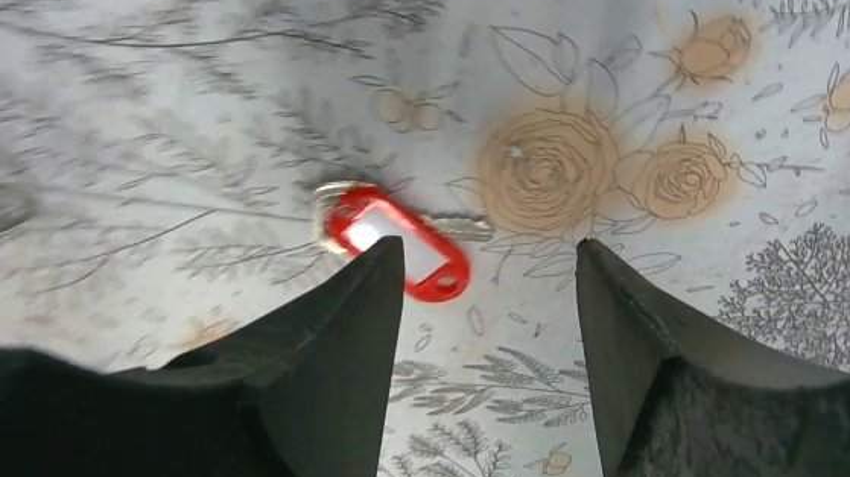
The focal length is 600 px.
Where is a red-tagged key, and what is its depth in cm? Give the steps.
Pixel: (362, 216)
Opposite edges: (338, 202), (464, 289)
Apparent size = sqrt((464 - 338)**2 + (289 - 202)**2) = 153 px
Real size ~ 4.8 cm
Distance from the camera = focal length * real size / apparent size = 600 * 4.8 / 153 = 18.8 cm
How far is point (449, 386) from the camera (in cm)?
20.7
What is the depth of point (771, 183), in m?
0.18
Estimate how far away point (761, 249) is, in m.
0.19
